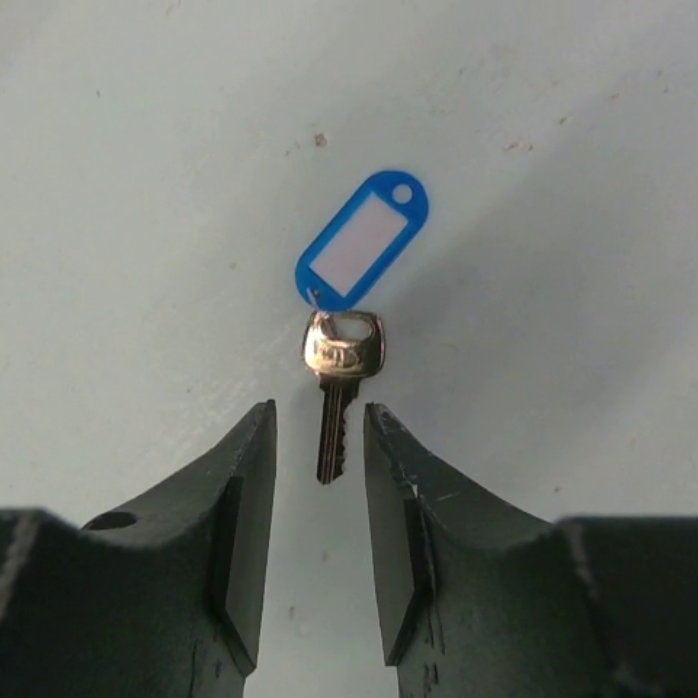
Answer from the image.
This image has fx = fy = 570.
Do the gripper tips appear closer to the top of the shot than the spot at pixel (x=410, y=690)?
yes

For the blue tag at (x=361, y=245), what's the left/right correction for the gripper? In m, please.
0.013 m right

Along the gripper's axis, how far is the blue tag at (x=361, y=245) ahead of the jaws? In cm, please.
5.2 cm

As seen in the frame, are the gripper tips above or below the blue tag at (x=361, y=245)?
below

